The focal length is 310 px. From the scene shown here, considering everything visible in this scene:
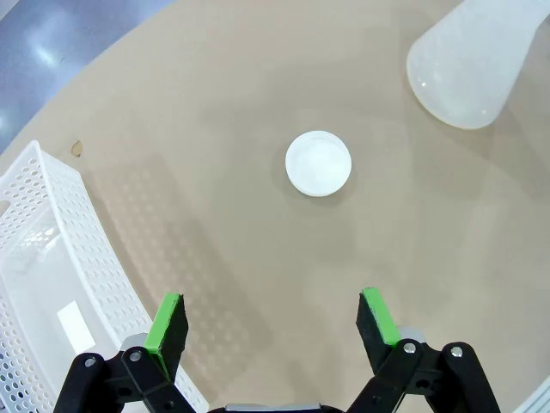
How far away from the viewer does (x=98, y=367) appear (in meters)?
0.08

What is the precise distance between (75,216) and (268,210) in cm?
16.4

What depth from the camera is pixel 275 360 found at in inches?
9.33

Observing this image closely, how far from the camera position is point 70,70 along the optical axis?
131.9 centimetres

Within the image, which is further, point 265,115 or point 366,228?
point 265,115

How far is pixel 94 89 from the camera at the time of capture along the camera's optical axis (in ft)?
0.95

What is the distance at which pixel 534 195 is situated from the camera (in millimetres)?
230

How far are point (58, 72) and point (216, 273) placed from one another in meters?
1.80

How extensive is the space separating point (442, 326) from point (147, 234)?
270 mm

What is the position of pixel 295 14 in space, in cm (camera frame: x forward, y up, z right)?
(27.8, 20.6, 2.2)

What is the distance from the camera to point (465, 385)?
0.07 m

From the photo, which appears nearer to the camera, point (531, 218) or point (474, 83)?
point (474, 83)

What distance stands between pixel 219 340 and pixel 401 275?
16.0 centimetres

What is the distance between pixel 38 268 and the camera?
0.27 m

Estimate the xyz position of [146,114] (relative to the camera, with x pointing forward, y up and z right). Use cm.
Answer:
(27.8, 9.6, -12.5)

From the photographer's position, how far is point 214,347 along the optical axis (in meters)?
0.24

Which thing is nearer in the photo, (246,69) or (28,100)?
(246,69)

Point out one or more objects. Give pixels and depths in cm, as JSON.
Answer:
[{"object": "little white cap", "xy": [317, 163], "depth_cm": 24.8}]
